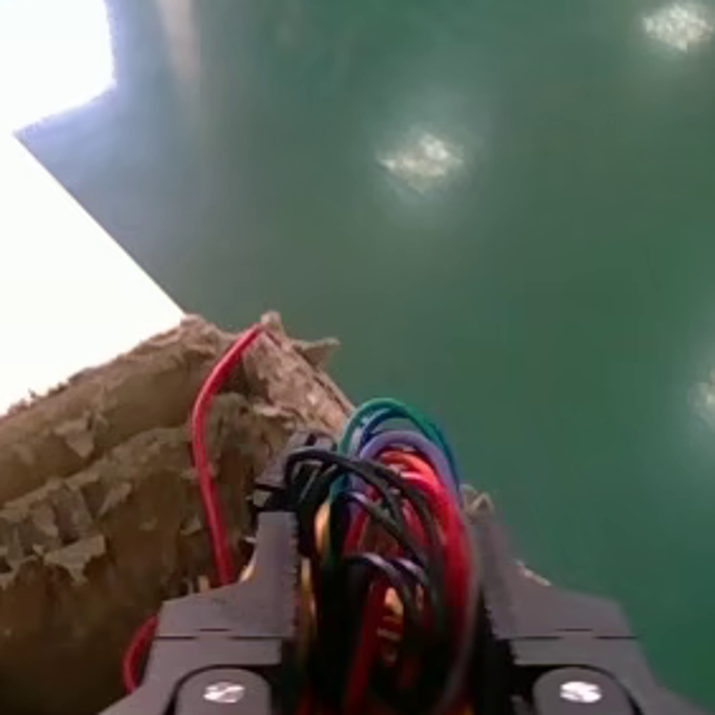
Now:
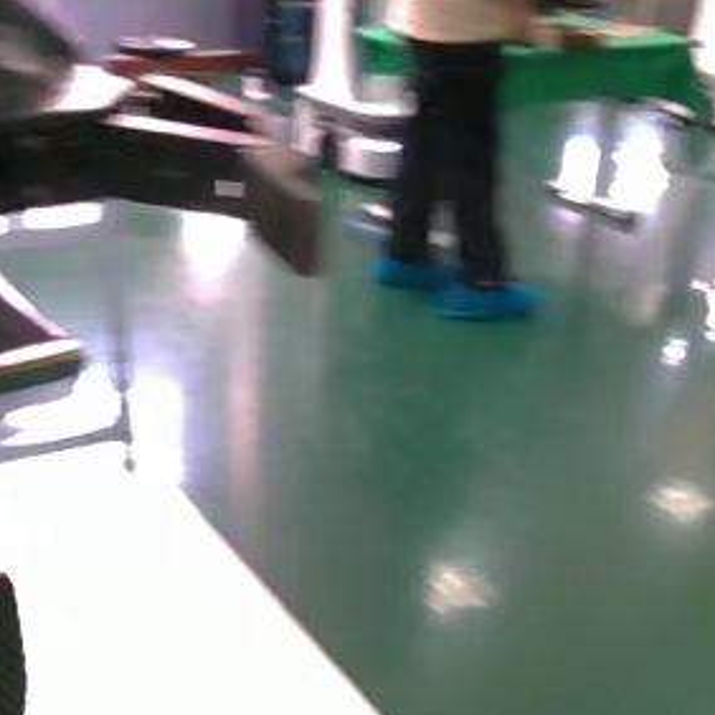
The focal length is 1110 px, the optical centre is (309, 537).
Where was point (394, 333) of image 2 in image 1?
out of view
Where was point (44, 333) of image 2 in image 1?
out of view
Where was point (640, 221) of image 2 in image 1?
out of view
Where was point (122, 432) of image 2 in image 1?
out of view
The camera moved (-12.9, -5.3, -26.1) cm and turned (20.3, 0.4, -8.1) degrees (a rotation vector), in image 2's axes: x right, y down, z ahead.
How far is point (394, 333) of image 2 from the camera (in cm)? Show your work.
Same point in image 1: out of view, so can't triangulate
Estimated depth ≈ 327.3 cm
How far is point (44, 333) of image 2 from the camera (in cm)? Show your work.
Same point in image 1: out of view, so can't triangulate
Estimated depth ≈ 199.5 cm
